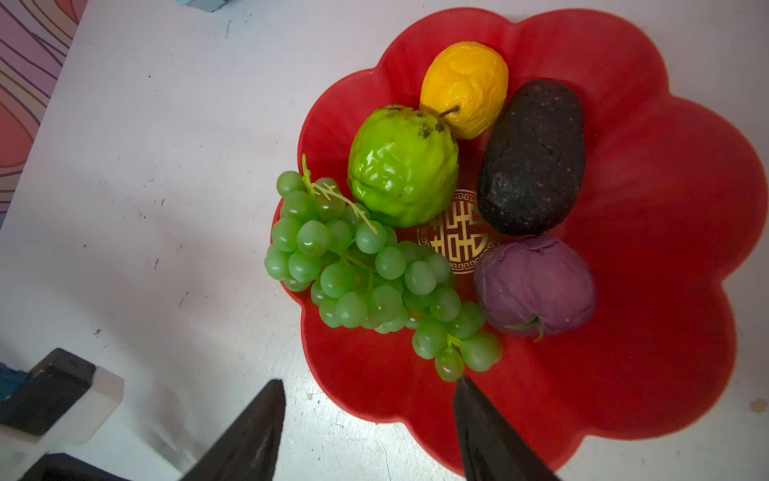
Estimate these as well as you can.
After trading the spots of the bumpy bright green fruit at pixel column 401, row 167 and the dull purple ball, which way would the bumpy bright green fruit at pixel column 401, row 167 have moved in the picture, left or right?
Answer:
right
Would a robot that believes the bumpy bright green fruit at pixel column 401, row 167 is further left than the dull purple ball in this view be mistaken?
Answer:
no
